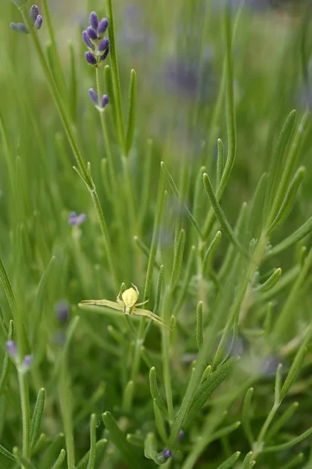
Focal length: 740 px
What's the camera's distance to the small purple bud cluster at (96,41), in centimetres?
18.4 cm.
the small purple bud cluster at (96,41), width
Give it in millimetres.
6 mm.
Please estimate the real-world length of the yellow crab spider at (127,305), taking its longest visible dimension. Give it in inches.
0.9 in.
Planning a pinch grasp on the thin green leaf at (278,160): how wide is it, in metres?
0.003 m.
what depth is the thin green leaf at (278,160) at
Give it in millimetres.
190 mm.
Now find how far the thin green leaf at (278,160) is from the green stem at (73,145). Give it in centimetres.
5.3 cm.
